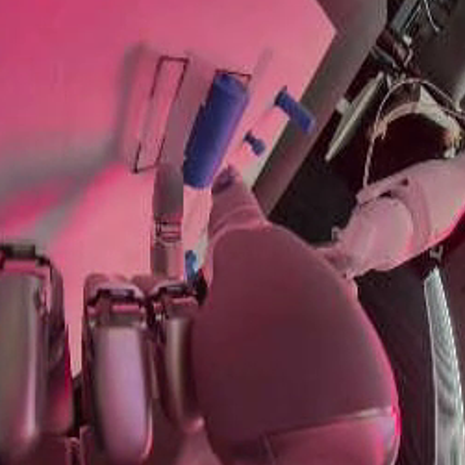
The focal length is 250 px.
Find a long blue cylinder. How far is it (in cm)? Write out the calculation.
Location: (215, 125)
Edge pixels: (193, 122), (232, 139)
Size in the image = √((232 - 193)² + (139 - 122)²) = 43 px
Real size ≈ 2.5 cm
Depth = focal length · real size / size in the image = 250 · 2.5 / 43 = 14.5 cm
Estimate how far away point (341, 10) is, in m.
0.22
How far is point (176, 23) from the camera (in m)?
0.10
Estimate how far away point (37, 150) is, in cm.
8.9
